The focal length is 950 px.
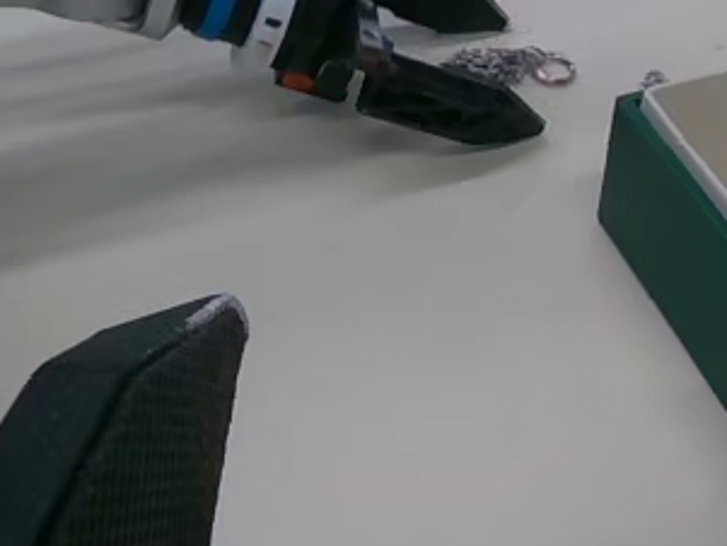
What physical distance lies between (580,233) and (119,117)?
19.2cm

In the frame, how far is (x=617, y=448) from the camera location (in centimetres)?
27.4

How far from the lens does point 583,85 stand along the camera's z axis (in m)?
0.388

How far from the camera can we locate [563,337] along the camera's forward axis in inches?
11.90

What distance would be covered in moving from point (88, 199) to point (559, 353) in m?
0.184

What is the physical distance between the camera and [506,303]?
314 mm

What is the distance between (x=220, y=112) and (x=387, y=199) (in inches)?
3.41

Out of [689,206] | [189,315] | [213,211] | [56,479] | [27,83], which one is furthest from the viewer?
[27,83]

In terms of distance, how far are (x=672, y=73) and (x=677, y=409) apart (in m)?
0.172

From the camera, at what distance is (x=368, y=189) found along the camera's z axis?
0.356 metres

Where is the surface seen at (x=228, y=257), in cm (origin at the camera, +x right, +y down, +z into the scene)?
(-4.6, -0.5, 33.9)

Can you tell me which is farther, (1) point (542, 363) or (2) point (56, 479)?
(1) point (542, 363)

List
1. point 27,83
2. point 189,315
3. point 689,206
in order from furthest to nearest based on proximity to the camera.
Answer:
1. point 27,83
2. point 689,206
3. point 189,315

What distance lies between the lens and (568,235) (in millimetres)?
333

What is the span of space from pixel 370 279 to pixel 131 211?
0.095 m

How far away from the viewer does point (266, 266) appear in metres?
0.334

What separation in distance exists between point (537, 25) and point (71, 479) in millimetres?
387

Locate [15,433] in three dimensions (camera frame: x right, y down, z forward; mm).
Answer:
(-25, 12, 72)

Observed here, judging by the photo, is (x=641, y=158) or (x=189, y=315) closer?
(x=189, y=315)

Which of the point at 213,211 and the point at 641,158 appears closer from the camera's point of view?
the point at 641,158

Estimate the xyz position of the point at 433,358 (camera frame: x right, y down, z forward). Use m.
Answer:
(0.023, 0.028, 0.302)

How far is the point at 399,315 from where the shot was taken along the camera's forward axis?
0.314 m

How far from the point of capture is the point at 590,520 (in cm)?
25.9
